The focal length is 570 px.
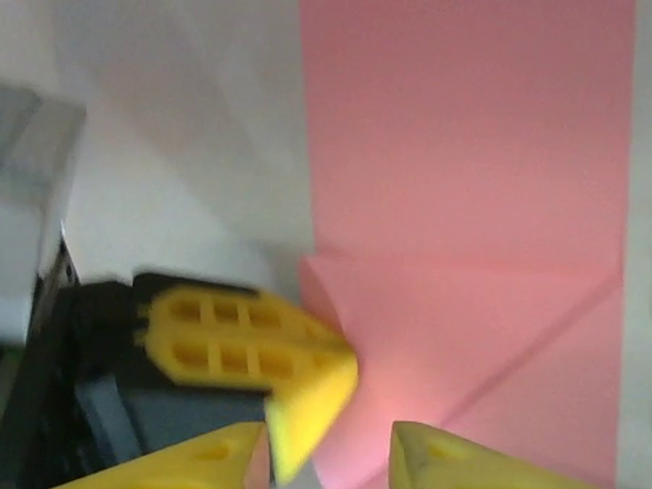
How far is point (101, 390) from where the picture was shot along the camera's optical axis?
13.7 cm

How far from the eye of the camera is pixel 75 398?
0.14m

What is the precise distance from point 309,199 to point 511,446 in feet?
0.33

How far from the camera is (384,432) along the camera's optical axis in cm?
18.5

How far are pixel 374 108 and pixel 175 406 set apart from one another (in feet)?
0.33

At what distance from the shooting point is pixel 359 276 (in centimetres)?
18.2

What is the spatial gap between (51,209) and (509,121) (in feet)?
0.34

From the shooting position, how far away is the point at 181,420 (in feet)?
0.46

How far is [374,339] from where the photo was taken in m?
0.18

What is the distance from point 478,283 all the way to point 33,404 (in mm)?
113

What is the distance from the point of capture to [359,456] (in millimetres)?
196

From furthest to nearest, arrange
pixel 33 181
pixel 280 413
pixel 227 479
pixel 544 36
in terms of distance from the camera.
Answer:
pixel 280 413, pixel 544 36, pixel 33 181, pixel 227 479

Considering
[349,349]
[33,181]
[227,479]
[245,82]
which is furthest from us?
[245,82]

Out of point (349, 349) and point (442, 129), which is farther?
point (349, 349)

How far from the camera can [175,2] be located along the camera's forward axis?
9.45 inches

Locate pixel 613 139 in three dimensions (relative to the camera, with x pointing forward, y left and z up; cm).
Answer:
(12.0, -6.1, 2.2)

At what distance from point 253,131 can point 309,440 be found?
11.2 centimetres

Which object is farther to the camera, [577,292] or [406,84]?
[406,84]

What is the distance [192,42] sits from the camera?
234mm

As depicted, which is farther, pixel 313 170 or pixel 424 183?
pixel 313 170

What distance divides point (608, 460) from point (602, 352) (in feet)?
0.09

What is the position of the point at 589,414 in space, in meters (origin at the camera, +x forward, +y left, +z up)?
(0.133, -0.062, -0.040)

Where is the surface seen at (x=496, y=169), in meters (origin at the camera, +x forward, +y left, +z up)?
(0.141, -0.042, 0.019)
